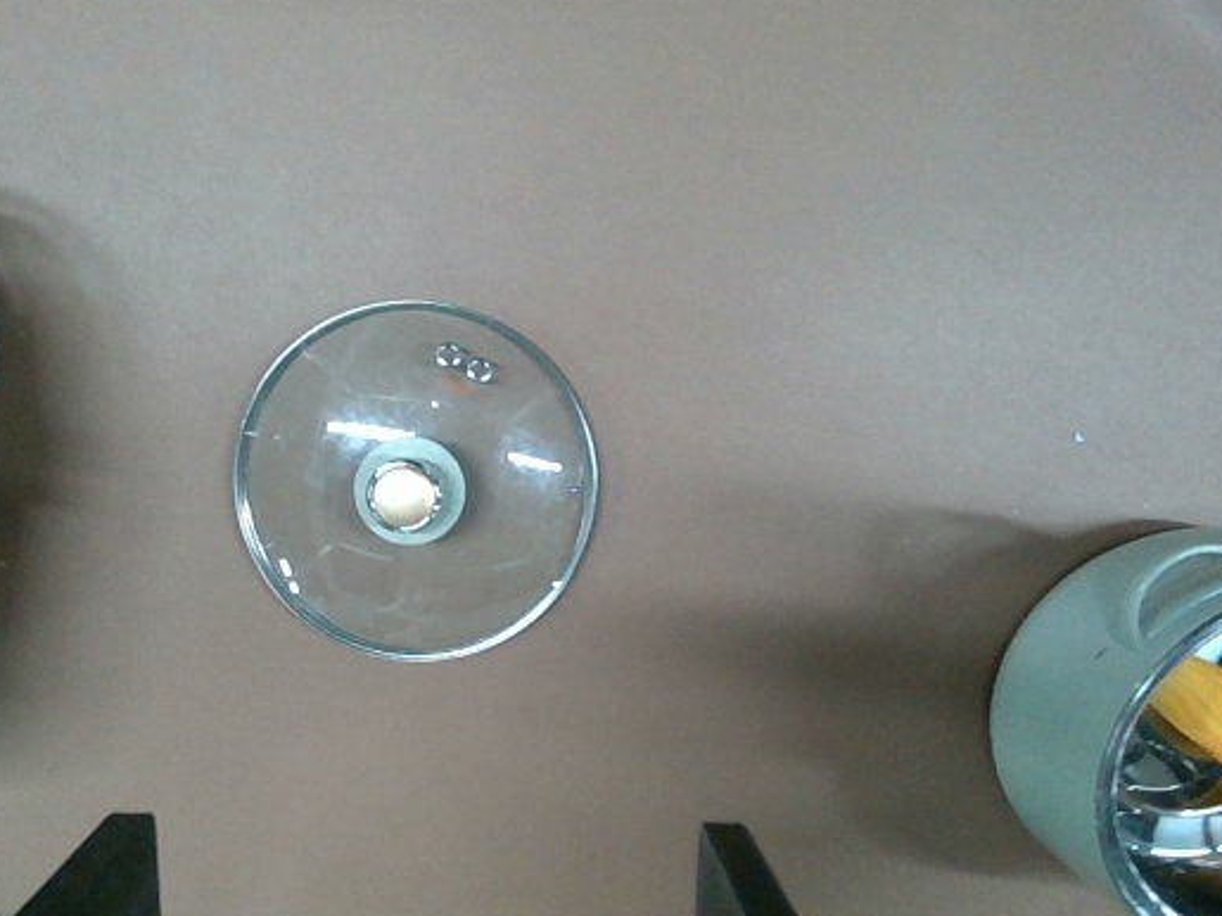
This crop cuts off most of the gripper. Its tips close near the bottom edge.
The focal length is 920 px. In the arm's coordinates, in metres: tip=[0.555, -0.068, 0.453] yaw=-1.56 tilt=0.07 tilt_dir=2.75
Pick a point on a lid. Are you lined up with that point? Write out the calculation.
Lid: at (414, 449)
Where the gripper would land: (490, 514)
Error right in the picture ≈ -0.046 m
Error up in the picture ≈ 0.048 m
Picture right, in the arm's axes = (cos(yaw), sin(yaw)) = (cos(-1.56), sin(-1.56)) = (0.011, -1.000)
Picture up, in the arm's axes = (-sin(yaw), cos(yaw)) = (1.000, 0.011)
Move = error right * picture right + error up * picture up = -0.046 * (0.011, -1.000) + 0.048 * (1.000, 0.011) = (0.047, 0.047) m
Goal = tip + move = (0.555, -0.068) + (0.047, 0.047) = (0.602, -0.021) m
Length of the move = sqrt(0.047^2 + 0.047^2) = 0.066 m
Lined up (within 0.02 m)? 0.066 >= 0.02, so no
